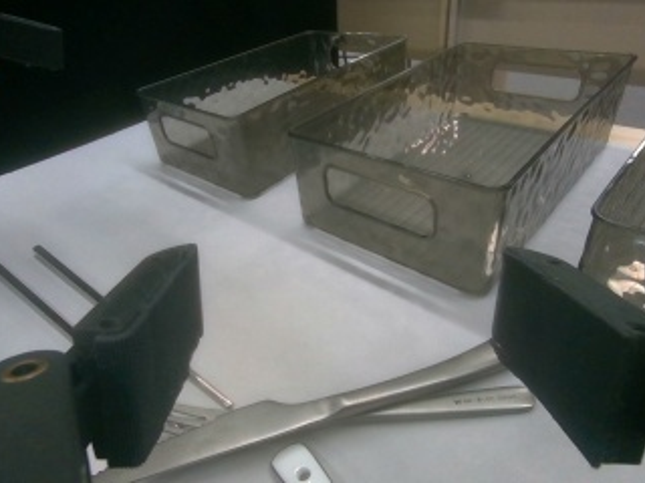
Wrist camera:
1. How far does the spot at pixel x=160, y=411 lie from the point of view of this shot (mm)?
77 millimeters
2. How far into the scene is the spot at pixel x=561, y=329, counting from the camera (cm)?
7.5 centimeters
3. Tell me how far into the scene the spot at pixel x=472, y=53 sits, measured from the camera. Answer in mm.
444 millimeters
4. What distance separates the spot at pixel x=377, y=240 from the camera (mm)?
298 millimeters
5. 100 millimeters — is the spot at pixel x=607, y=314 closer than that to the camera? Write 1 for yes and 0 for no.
1
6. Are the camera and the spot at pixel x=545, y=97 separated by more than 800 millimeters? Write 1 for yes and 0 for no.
0
